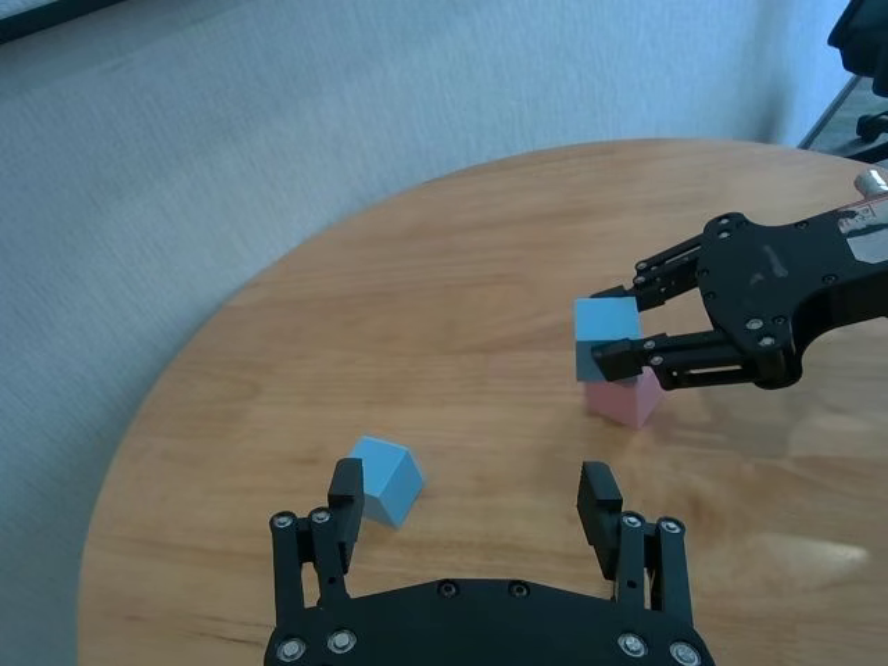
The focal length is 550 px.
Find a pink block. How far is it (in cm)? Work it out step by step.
Position in the image: (630, 401)
Opposite edges: (589, 410), (662, 393)
Size in pixels = sqrt((662 - 589)**2 + (410 - 393)**2) = 75 px
Actual size ~ 3.9 cm
Distance = focal length * actual size / size in pixels = 550 * 3.9 / 75 = 28.6 cm
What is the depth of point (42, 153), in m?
0.390
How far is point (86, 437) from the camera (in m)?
0.465
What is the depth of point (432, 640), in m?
0.101
